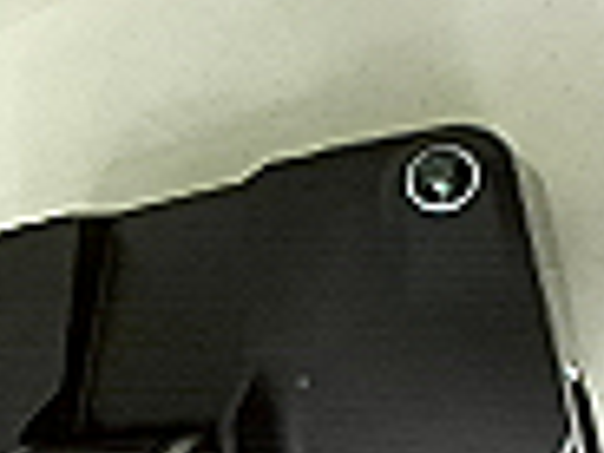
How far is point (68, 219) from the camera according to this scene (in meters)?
0.61

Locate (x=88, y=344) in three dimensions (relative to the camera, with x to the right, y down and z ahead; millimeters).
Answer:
(-212, 118, 573)

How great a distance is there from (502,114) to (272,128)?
1.005 ft

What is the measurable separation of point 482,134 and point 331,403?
0.23m

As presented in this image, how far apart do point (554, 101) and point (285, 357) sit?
0.49 m

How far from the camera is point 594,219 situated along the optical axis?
688 millimetres

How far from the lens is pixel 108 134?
38.01 inches

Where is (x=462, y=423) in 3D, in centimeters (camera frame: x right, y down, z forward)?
(10.8, 13.4, 40.9)

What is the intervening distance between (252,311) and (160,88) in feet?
1.92

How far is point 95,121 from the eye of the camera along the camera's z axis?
3.229ft

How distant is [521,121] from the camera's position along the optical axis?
29.37 inches

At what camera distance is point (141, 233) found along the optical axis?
2.049 ft

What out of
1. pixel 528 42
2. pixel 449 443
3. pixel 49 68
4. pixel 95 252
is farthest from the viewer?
pixel 49 68

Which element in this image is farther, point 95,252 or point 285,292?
point 95,252

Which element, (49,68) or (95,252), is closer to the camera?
(95,252)

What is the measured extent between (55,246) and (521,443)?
0.47 m

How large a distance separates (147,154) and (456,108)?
0.46m

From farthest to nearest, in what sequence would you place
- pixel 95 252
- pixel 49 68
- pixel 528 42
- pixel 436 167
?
pixel 49 68 > pixel 528 42 > pixel 95 252 > pixel 436 167

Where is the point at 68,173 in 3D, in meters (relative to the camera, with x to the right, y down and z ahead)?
(-0.391, -0.089, 0.974)

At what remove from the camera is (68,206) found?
0.96m

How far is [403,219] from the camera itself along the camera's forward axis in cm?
47.0

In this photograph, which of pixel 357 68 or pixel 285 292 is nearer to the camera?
pixel 285 292

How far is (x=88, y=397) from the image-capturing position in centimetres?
55.3
